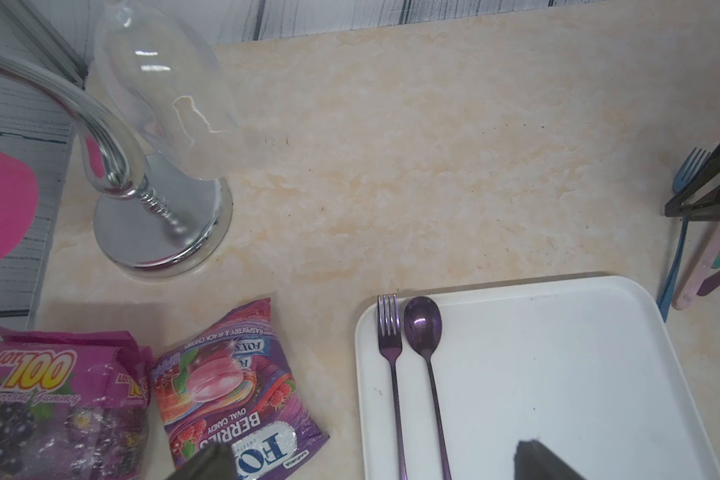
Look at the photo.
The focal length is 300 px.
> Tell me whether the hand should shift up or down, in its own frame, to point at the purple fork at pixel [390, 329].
down
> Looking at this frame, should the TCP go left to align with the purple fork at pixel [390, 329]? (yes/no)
no
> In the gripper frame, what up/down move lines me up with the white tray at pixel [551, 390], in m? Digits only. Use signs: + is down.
+0.129
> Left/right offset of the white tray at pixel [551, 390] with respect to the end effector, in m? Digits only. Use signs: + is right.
+0.178
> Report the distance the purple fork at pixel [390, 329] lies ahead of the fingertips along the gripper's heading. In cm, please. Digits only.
17.8
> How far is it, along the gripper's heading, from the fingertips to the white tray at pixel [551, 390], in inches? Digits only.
5.7
